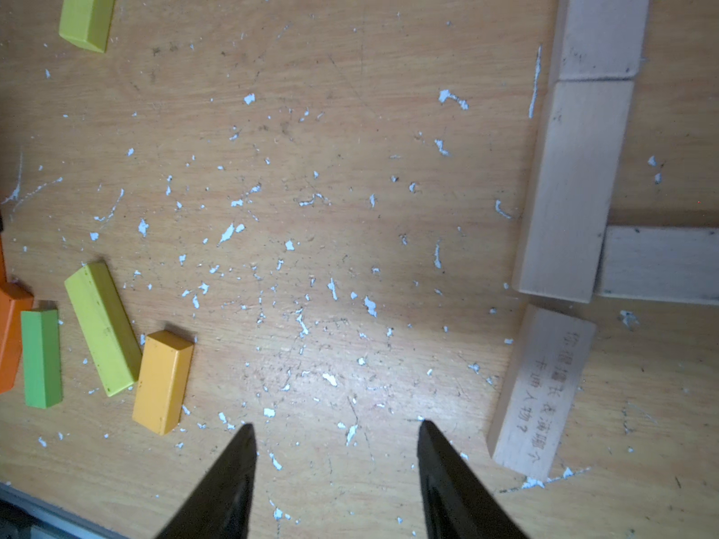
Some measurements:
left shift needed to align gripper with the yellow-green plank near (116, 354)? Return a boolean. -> true
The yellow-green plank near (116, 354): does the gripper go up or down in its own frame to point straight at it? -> down
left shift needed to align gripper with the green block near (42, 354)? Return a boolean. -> true
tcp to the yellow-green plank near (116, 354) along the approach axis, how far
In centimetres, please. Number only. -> 10.4
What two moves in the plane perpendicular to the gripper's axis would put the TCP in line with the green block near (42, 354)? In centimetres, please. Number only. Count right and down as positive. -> [-23.2, 7.9]
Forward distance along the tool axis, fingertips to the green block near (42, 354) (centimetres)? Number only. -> 12.4
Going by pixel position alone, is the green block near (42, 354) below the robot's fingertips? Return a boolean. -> false
